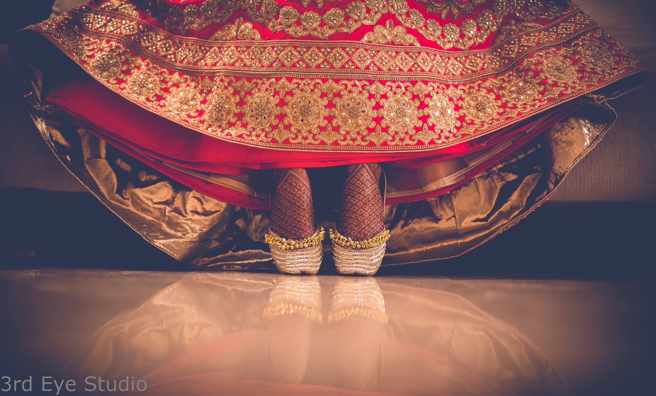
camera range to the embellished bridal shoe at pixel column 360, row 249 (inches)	27.9
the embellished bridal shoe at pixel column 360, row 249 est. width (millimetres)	92
